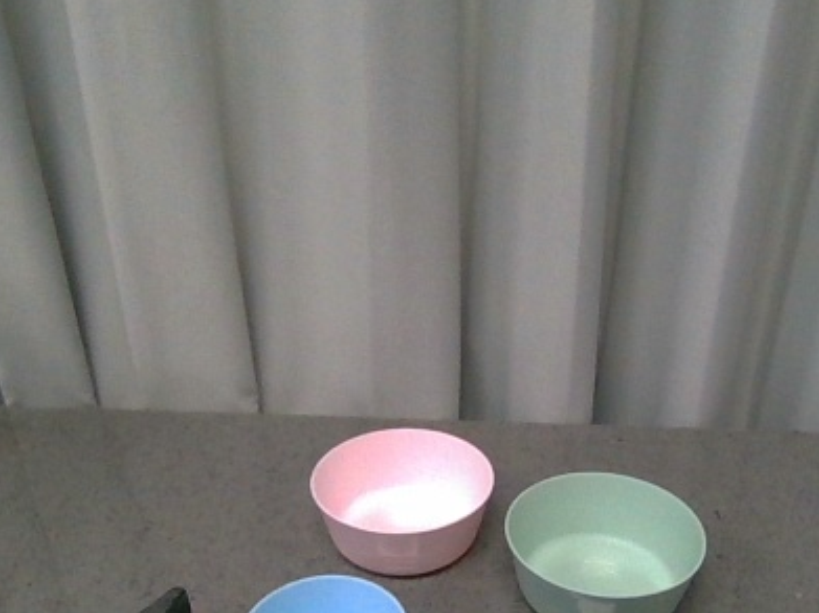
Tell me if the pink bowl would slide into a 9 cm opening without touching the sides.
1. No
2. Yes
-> 1
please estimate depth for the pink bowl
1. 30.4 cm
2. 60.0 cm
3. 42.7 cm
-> 2
